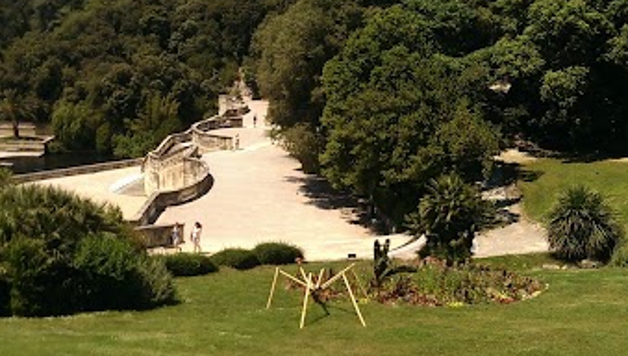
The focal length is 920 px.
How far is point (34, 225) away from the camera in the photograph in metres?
23.6

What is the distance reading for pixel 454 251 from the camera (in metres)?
29.5

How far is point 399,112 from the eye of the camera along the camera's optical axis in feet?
125

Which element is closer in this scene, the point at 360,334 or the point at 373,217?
the point at 360,334

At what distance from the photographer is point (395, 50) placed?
41.3 meters

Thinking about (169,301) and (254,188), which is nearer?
(169,301)

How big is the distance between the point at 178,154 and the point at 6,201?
111 ft

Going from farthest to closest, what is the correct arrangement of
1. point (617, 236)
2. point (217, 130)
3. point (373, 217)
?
point (217, 130)
point (373, 217)
point (617, 236)

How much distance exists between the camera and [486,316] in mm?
23489

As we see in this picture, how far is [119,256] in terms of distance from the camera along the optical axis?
24247 millimetres

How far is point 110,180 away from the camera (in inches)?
2508

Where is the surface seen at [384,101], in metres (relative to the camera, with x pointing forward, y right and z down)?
(38.04, 2.82, -3.12)

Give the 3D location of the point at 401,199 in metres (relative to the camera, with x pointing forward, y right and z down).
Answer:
(38.03, 3.49, 0.87)

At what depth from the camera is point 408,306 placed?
25.0 meters

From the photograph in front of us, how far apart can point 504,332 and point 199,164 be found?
35366 mm

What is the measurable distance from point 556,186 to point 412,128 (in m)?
11.2

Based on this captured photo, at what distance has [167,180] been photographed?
2245 inches

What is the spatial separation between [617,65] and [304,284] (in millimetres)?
32715

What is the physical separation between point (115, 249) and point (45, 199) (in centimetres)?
237

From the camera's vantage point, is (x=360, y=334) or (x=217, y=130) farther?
(x=217, y=130)

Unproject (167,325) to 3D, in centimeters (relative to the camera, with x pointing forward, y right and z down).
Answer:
(2212, -356, 360)

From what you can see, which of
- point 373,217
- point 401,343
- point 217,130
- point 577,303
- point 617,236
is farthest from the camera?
point 217,130

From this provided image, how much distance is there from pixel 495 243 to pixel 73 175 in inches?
1429
